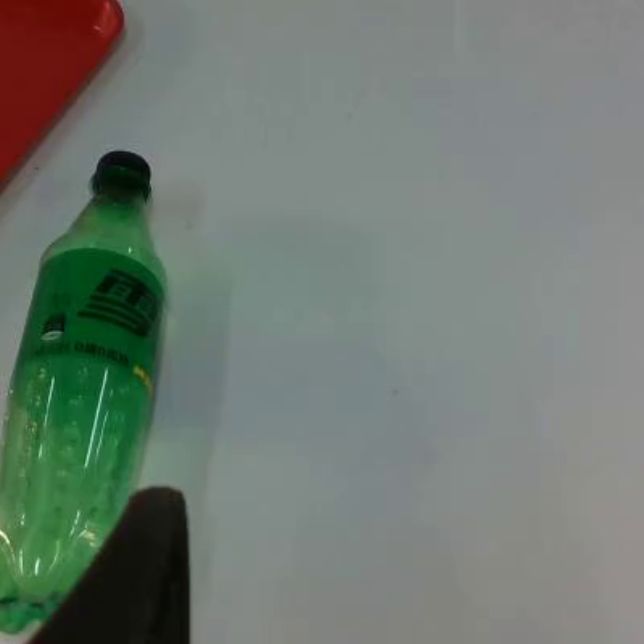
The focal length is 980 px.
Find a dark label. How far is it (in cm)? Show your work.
Location: (107, 311)
Edge pixels: (33, 298), (156, 328)
Size in the image = √((156 − 33)² + (328 − 298)²) = 127 px
Physical size ≈ 5.7 cm
Distance from the camera = focal length × physical size ÷ size in the image = 980 × 5.7 ÷ 127 = 44.0 cm
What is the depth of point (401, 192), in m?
0.545
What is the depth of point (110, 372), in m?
0.406
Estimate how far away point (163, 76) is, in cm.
61.5
